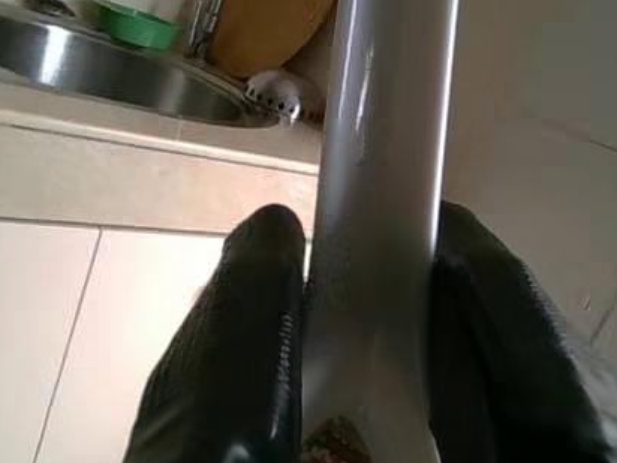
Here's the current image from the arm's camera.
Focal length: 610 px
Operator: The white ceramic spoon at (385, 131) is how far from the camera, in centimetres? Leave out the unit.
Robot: 8.5
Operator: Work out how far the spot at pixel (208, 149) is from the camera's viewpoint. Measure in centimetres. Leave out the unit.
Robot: 51.1
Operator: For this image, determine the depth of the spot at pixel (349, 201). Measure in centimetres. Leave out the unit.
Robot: 8.5
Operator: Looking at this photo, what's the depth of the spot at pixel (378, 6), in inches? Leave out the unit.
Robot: 3.4
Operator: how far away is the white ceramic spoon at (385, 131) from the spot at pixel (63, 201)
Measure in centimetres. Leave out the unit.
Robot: 42.5
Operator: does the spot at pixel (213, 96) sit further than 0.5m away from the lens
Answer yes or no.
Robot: Yes
